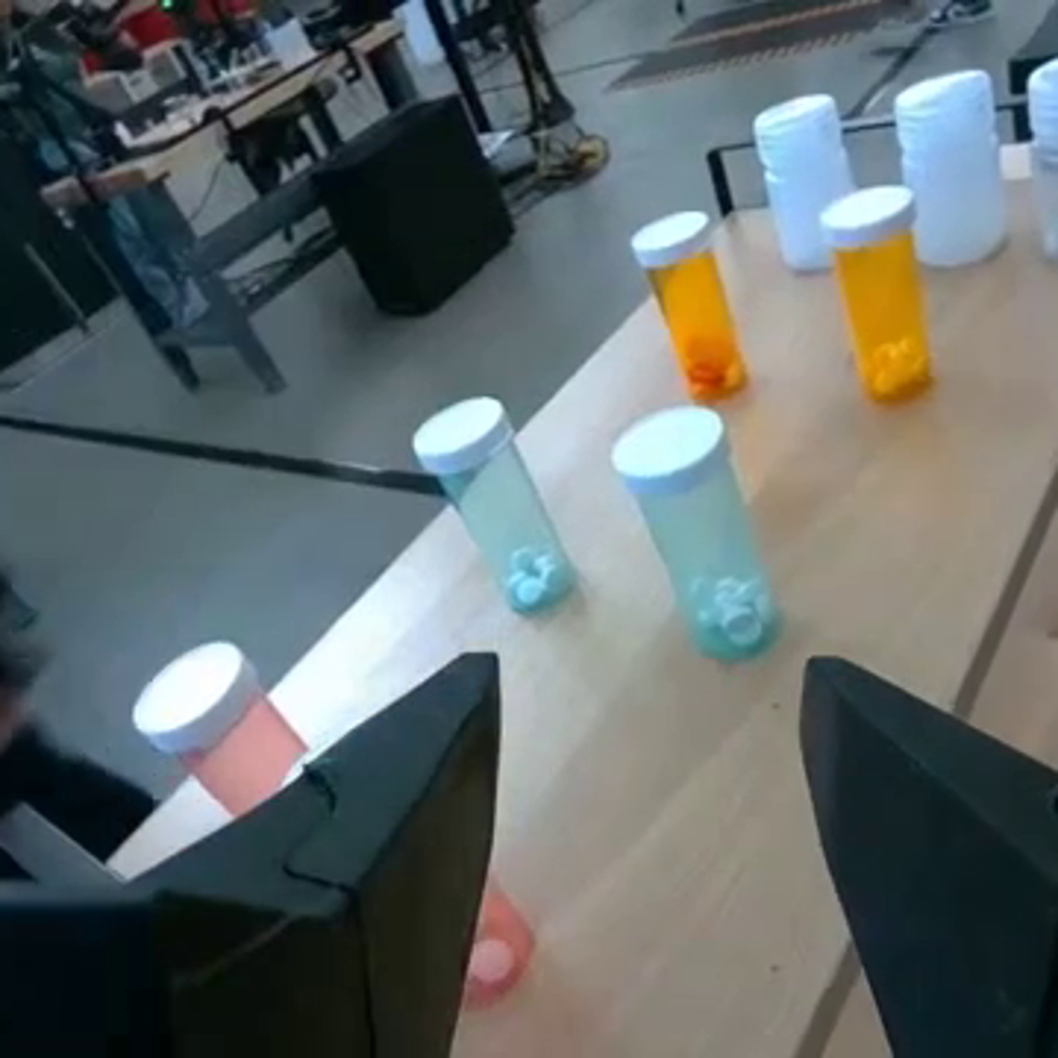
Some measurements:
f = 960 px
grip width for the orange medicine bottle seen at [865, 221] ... 2.4 centimetres.
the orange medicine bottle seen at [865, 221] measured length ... 6.3 centimetres.
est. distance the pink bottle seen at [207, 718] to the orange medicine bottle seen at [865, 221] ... 21.4 centimetres.
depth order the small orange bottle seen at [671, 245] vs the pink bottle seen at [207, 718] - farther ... The small orange bottle.
